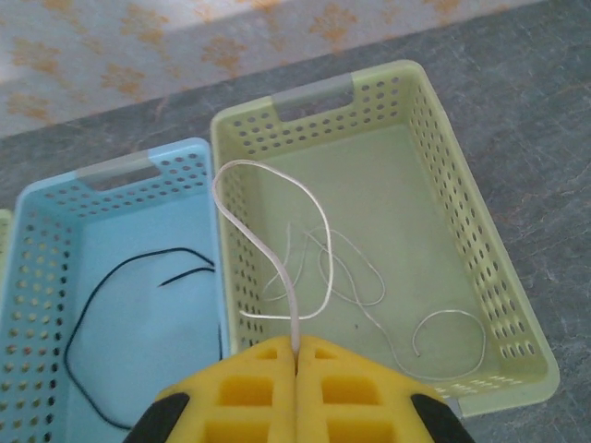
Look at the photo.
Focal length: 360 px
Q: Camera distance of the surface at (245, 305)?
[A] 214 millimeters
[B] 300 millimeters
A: [B] 300 millimeters
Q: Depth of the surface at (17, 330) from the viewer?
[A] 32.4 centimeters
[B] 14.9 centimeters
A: [A] 32.4 centimeters
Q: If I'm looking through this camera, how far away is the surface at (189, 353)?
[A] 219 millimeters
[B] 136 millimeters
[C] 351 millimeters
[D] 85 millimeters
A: [C] 351 millimeters
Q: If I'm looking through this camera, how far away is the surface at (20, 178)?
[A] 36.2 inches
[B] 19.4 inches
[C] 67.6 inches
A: [B] 19.4 inches
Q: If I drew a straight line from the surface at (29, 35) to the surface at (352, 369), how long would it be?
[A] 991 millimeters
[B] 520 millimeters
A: [B] 520 millimeters
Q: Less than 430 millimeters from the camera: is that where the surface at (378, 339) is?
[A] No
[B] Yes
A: [B] Yes
